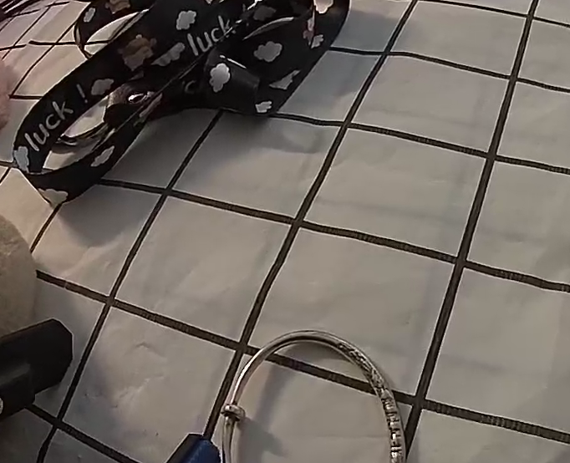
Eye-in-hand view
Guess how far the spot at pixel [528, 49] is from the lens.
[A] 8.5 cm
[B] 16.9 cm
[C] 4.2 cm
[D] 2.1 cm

[B] 16.9 cm

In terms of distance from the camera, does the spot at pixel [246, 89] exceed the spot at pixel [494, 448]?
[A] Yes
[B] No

[A] Yes

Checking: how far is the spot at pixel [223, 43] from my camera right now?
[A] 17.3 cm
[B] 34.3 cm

[A] 17.3 cm

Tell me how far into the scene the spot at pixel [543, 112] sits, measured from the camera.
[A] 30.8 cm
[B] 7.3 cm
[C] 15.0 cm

[C] 15.0 cm

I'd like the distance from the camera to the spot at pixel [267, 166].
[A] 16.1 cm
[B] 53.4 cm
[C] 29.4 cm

[A] 16.1 cm

